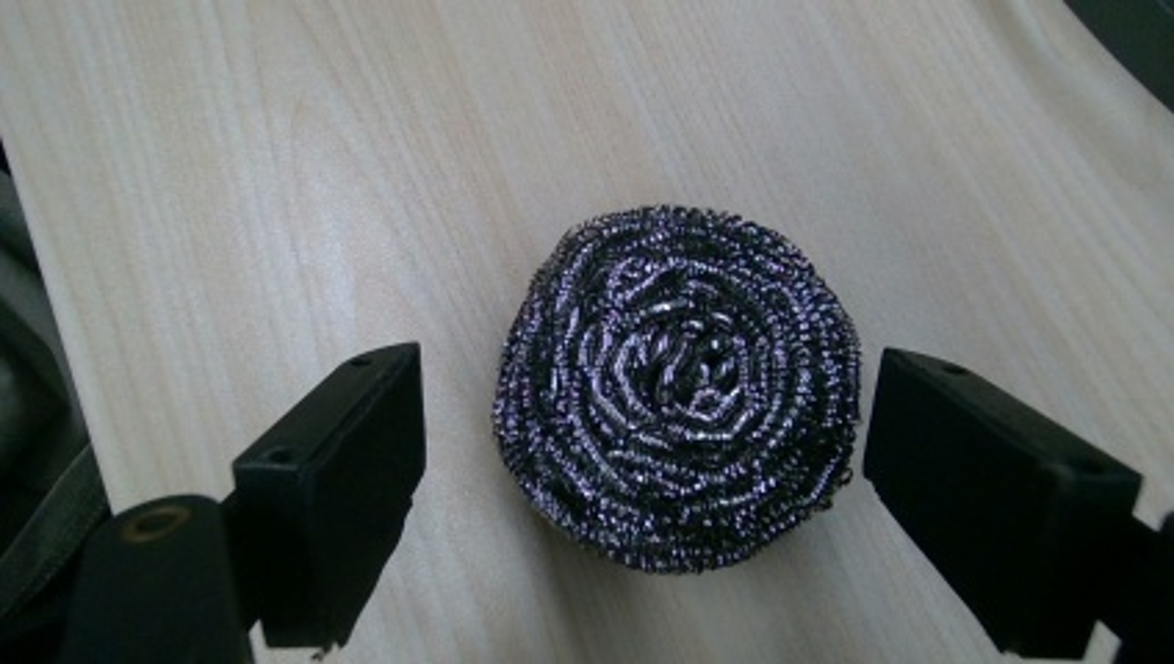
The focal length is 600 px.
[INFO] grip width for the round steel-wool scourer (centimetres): 5.7
